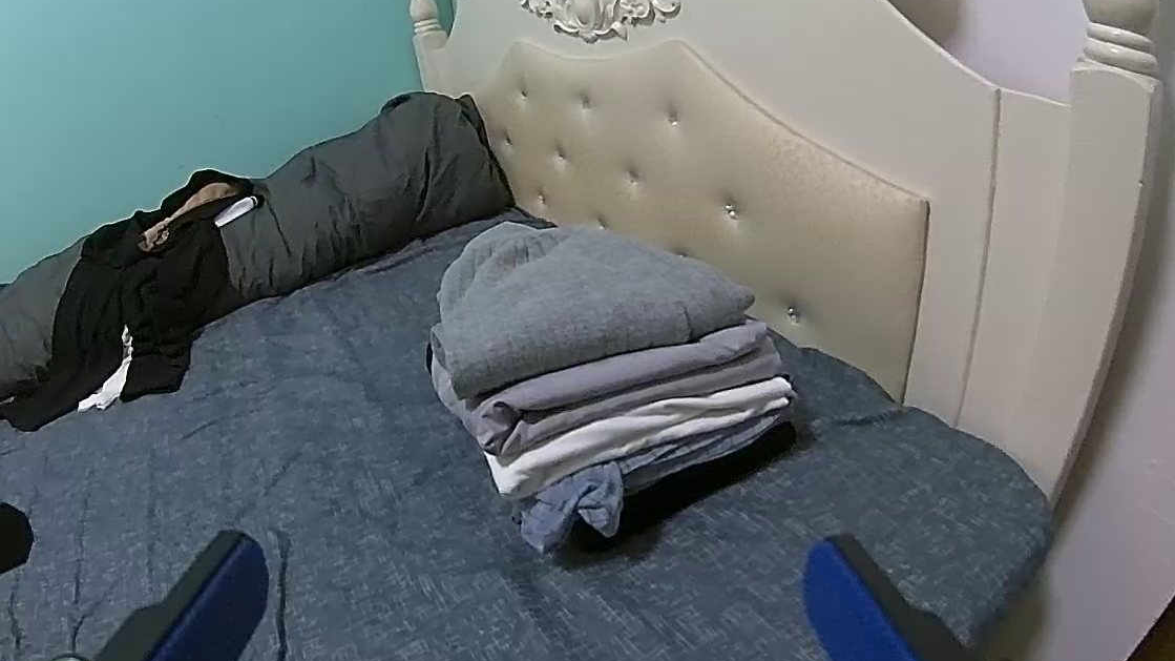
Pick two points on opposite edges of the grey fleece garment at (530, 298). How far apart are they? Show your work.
Actual size ≈ 22.0 cm
Opposite edges: (438, 323), (688, 258)
Size in pixels = sqrt((688 - 438)^2 + (323 - 258)^2) = 258 px
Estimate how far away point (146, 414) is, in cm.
86.1
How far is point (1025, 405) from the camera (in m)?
0.448
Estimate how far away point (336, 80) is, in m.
1.374
